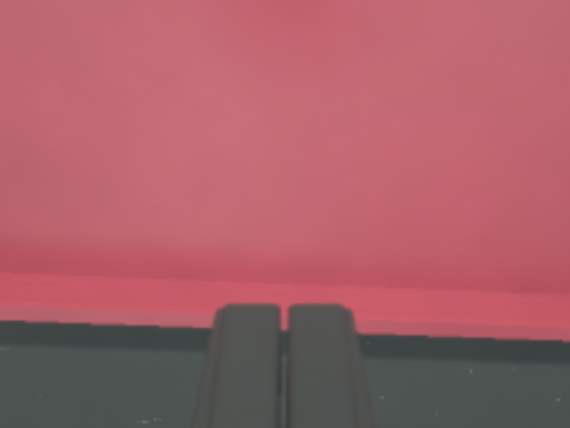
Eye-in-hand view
the point at <187, 84> depth from viewpoint: 16.9 centimetres
3D distance between the point at <94, 275> and the point at <409, 191>: 10.4 centimetres
farther item, the point at <94, 275> vs the point at <145, 407>: The point at <145, 407>
distant one of the point at <89, 42>, the point at <409, 191>: The point at <409, 191>
the point at <89, 128> distance to camera: 17.8 centimetres
